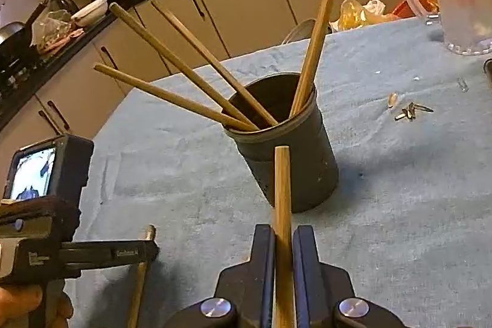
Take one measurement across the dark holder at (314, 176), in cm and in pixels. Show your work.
Physical span: about 7.1 cm
Edges: (242, 156), (326, 132)
Span in the image = sqrt((326 - 242)^2 + (156 - 132)^2) = 87 px
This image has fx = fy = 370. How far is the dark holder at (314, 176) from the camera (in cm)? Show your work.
Distance = focal length * physical span / span in the image = 370 * 7.1 / 87 = 30.2 cm
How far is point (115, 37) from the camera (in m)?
1.494
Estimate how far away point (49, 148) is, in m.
0.246
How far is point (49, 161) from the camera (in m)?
0.237
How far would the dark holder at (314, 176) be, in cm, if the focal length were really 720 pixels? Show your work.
Distance = focal length * physical span / span in the image = 720 * 7.1 / 87 = 58.8 cm
